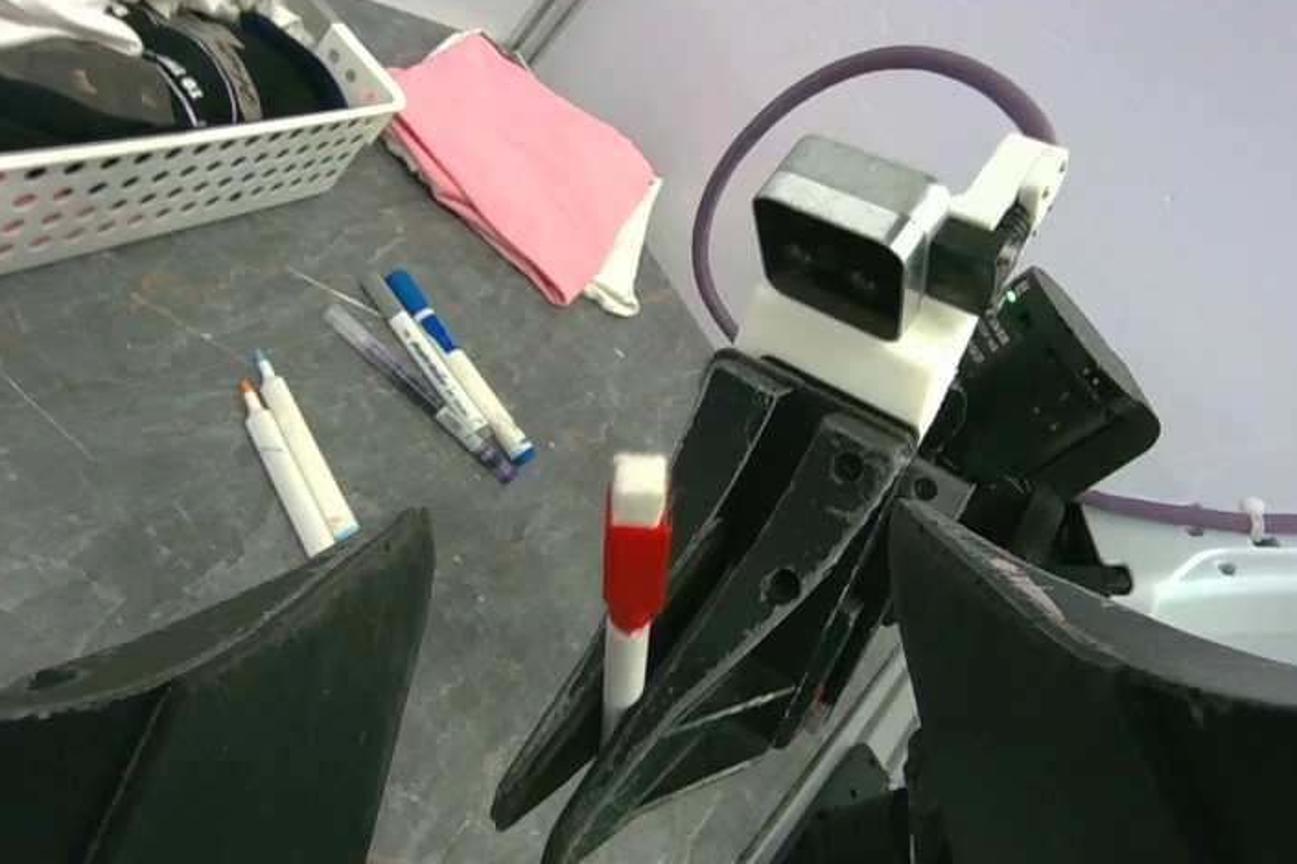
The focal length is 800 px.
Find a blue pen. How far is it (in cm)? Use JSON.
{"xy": [518, 448], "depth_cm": 47.9}
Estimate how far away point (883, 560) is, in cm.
21.5
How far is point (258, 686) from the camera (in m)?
0.084
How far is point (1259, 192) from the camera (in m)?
0.563
